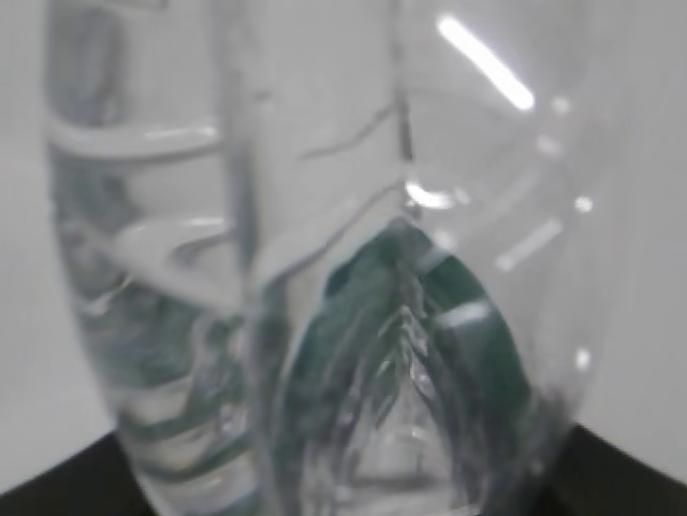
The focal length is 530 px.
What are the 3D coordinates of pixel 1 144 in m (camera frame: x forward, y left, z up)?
(0.242, 0.157, 0.043)

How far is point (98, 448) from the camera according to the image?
0.244 ft

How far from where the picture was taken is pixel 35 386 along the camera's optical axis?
0.272 metres

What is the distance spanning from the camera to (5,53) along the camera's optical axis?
24.0cm

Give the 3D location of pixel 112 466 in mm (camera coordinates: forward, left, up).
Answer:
(69, 31, -30)

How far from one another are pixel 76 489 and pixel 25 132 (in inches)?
9.37

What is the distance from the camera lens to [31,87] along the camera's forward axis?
0.836 ft

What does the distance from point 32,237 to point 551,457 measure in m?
0.264

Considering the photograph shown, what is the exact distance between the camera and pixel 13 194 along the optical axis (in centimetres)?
25.0

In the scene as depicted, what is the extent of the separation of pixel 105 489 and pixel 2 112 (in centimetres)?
23.6

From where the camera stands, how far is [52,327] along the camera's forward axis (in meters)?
0.279

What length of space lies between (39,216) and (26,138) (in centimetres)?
3.8

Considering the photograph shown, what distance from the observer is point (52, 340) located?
0.280 metres

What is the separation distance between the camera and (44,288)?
0.893 ft

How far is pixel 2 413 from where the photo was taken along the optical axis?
252 mm

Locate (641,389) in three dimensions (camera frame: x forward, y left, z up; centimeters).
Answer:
(29.7, -16.5, -8.4)
